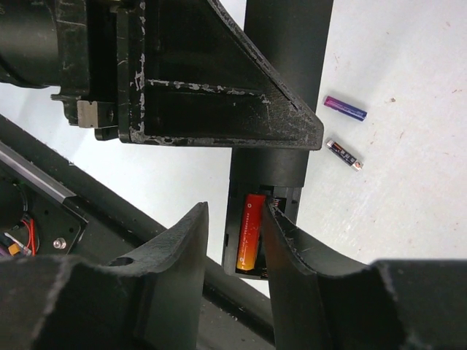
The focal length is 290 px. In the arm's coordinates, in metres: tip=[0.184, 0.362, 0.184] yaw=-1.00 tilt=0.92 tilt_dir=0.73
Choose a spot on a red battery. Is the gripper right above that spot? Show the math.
Red battery: at (252, 235)
Where the gripper would land: (234, 209)
Error right in the picture ≈ 0.009 m
Error up in the picture ≈ -0.013 m
Picture right, in the arm's axes = (cos(yaw), sin(yaw)) = (cos(-1.00), sin(-1.00)) = (0.540, -0.841)
Picture up, in the arm's axes = (-sin(yaw), cos(yaw)) = (0.841, 0.540)
Move = error right × picture right + error up × picture up = 0.009 × (0.540, -0.841) + (-0.013) × (0.841, 0.540) = (-0.006, -0.015) m
New position = tip + move = (0.184, 0.362) + (-0.006, -0.015) = (0.178, 0.347) m
Distance to move = √((-0.006)² + (-0.015)²) = 0.016 m
Lined up (within 0.02 m)? 0.016 < 0.02, so yes
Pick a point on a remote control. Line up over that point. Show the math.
Remote control: at (270, 171)
Where the gripper would land: (234, 209)
Error right in the picture ≈ 0.020 m
Error up in the picture ≈ 0.019 m
Picture right, in the arm's axes = (cos(yaw), sin(yaw)) = (cos(-1.00), sin(-1.00)) = (0.540, -0.841)
Picture up, in the arm's axes = (-sin(yaw), cos(yaw)) = (0.841, 0.540)
Move = error right × picture right + error up × picture up = 0.020 × (0.540, -0.841) + 0.019 × (0.841, 0.540) = (0.027, -0.007) m
New position = tip + move = (0.184, 0.362) + (0.027, -0.007) = (0.211, 0.355) m
Distance to move = √(0.027² + (-0.007)²) = 0.028 m
Lined up before moving (within 0.02 m)? 0.028 ≥ 0.02, so no
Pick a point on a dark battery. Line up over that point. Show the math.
Dark battery: at (343, 154)
Where the gripper would land: (234, 209)
Error right in the picture ≈ 0.079 m
Error up in the picture ≈ 0.041 m
Picture right, in the arm's axes = (cos(yaw), sin(yaw)) = (cos(-1.00), sin(-1.00)) = (0.540, -0.841)
Picture up, in the arm's axes = (-sin(yaw), cos(yaw)) = (0.841, 0.540)
Move = error right × picture right + error up × picture up = 0.079 × (0.540, -0.841) + 0.041 × (0.841, 0.540) = (0.077, -0.044) m
New position = tip + move = (0.184, 0.362) + (0.077, -0.044) = (0.261, 0.318) m
Distance to move = √(0.077² + (-0.044)²) = 0.089 m
Lined up before moving (within 0.02 m)? 0.089 ≥ 0.02, so no
